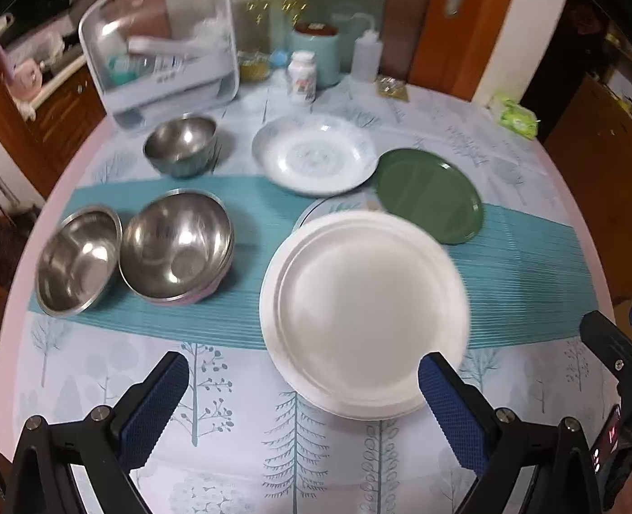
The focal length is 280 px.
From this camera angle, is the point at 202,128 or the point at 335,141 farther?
the point at 335,141

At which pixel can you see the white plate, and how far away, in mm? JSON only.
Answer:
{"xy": [363, 313], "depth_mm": 300}

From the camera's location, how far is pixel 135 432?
0.06m

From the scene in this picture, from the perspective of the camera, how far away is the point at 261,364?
0.870 feet

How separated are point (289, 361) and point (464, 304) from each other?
8.22 inches

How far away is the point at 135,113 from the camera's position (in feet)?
1.25

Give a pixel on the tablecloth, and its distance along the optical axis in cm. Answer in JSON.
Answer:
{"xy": [230, 449], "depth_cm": 22.0}

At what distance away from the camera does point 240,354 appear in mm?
268

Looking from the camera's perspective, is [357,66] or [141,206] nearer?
[141,206]

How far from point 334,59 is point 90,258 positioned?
55.6cm

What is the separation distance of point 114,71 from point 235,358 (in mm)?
488

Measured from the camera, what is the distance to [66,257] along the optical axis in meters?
0.27

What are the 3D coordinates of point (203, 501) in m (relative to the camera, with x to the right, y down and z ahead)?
(-0.113, 0.251, 0.186)

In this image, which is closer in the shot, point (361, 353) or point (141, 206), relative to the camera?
point (361, 353)

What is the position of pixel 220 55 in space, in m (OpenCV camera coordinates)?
(-0.156, -0.350, 0.365)

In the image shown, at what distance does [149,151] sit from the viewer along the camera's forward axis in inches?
12.98

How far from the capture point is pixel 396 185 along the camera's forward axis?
1.257ft

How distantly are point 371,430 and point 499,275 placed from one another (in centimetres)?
27.7

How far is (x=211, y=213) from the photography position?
10.90 inches
